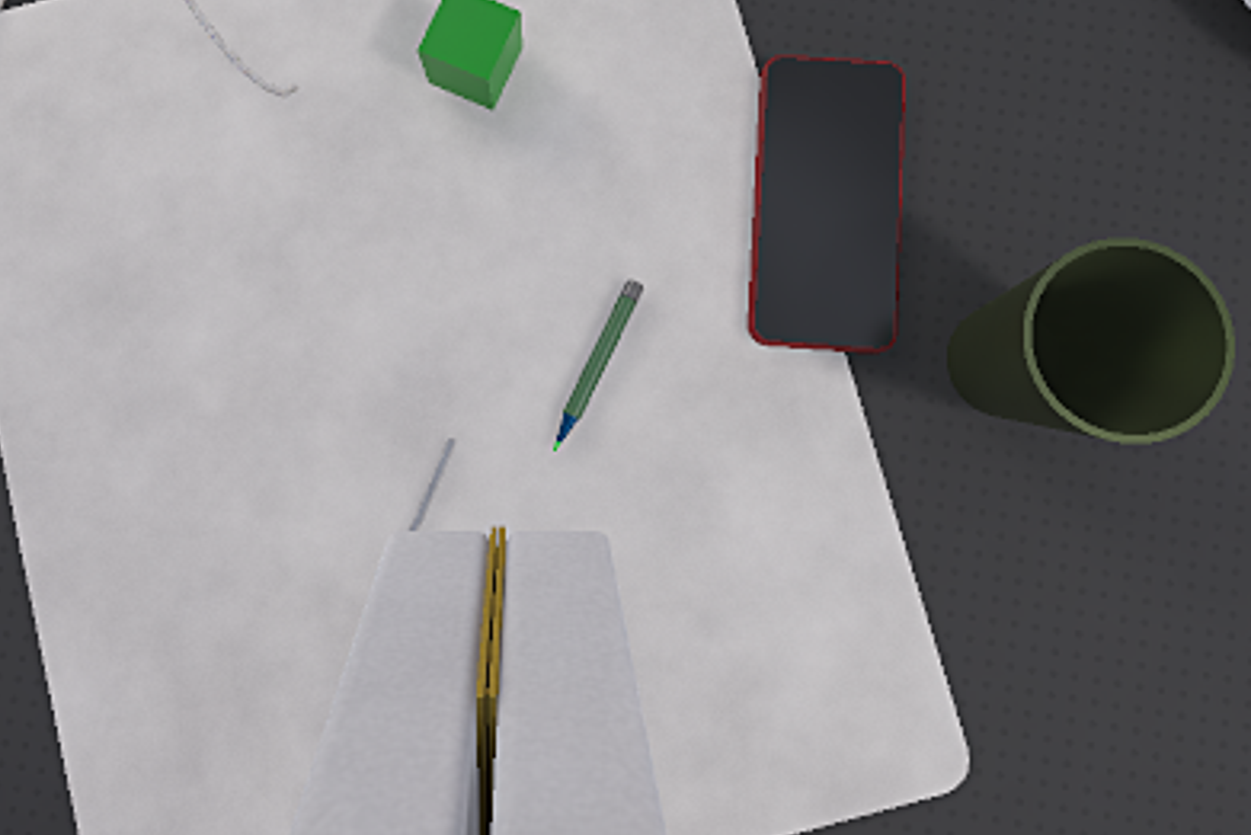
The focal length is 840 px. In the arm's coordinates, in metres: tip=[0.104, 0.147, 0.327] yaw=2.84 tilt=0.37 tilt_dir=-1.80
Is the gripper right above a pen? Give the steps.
Pen: at (599, 359)
Spot straight below the gripper: (535, 484)
Gap right in the picture: about 0.030 m
Gap up in the picture: about 0.059 m
Picture right, in the arm's axes = (cos(yaw), sin(yaw)) = (cos(2.84), sin(2.84)) = (-0.955, 0.297)
Picture up, in the arm's axes = (-sin(yaw), cos(yaw)) = (-0.297, -0.955)
Move = gap right * picture right + gap up * picture up = 0.030 * (-0.955, 0.297) + 0.059 * (-0.297, -0.955) = (-0.046, -0.047) m
New position = tip + move = (0.104, 0.147) + (-0.046, -0.047) = (0.058, 0.100) m
Length of the move = sqrt((-0.046)^2 + (-0.047)^2) = 0.066 m
Lined up (within 0.02 m)? 0.066 >= 0.02, so no
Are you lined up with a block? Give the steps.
Block: at (471, 46)
Spot straight below the gripper: (535, 484)
Gap right in the picture: about -0.030 m
Gap up in the picture: about 0.199 m
Picture right, in the arm's axes = (cos(yaw), sin(yaw)) = (cos(2.84), sin(2.84)) = (-0.955, 0.297)
Picture up, in the arm's axes = (-sin(yaw), cos(yaw)) = (-0.297, -0.955)
Move = gap right * picture right + gap up * picture up = -0.030 * (-0.955, 0.297) + 0.199 * (-0.297, -0.955) = (-0.030, -0.199) m
New position = tip + move = (0.104, 0.147) + (-0.030, -0.199) = (0.074, -0.052) m
Length of the move = sqrt((-0.030)^2 + (-0.199)^2) = 0.201 m
Lined up (within 0.02 m)? 0.201 >= 0.02, so no
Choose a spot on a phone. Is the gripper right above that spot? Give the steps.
Phone: at (827, 206)
Spot straight below the gripper: (535, 484)
Gap right in the picture: about 0.138 m
Gap up in the picture: about 0.132 m
Picture right, in the arm's axes = (cos(yaw), sin(yaw)) = (cos(2.84), sin(2.84)) = (-0.955, 0.297)
Picture up, in the arm's axes = (-sin(yaw), cos(yaw)) = (-0.297, -0.955)
Move = gap right * picture right + gap up * picture up = 0.138 * (-0.955, 0.297) + 0.132 * (-0.297, -0.955) = (-0.171, -0.085) m
New position = tip + move = (0.104, 0.147) + (-0.171, -0.085) = (-0.067, 0.062) m
Length of the move = sqrt((-0.171)^2 + (-0.085)^2) = 0.191 m
Lined up (within 0.02 m)? 0.191 >= 0.02, so no
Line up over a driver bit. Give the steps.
Driver bit: at (433, 484)
Spot straight below the gripper: (535, 484)
Gap right in the picture: about -0.048 m
Gap up in the picture: about 0.000 m
Picture right, in the arm's axes = (cos(yaw), sin(yaw)) = (cos(2.84), sin(2.84)) = (-0.955, 0.297)
Picture up, in the arm's axes = (-sin(yaw), cos(yaw)) = (-0.297, -0.955)
Move = gap right * picture right + gap up * picture up = -0.048 * (-0.955, 0.297) + 0.000 * (-0.297, -0.955) = (0.046, -0.014) m
New position = tip + move = (0.104, 0.147) + (0.046, -0.014) = (0.150, 0.133) m
Length of the move = sqrt(0.046^2 + (-0.014)^2) = 0.048 m
Lined up to begin with (within 0.02 m)? 0.048 >= 0.02, so no
